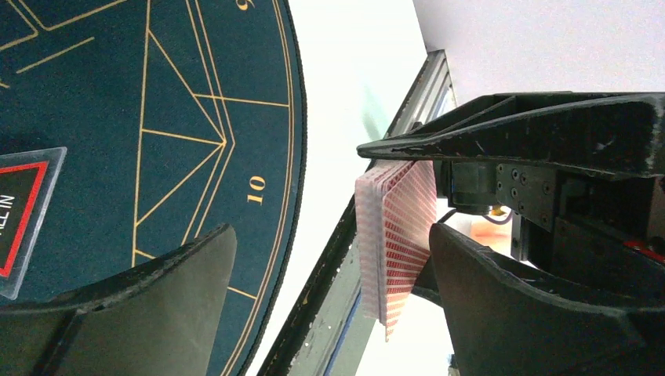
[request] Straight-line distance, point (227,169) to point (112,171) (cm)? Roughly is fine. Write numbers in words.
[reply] eight centimetres
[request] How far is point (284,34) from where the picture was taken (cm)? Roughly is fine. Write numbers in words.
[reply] thirty centimetres
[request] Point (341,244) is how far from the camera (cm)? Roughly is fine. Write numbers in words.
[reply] thirty-nine centimetres
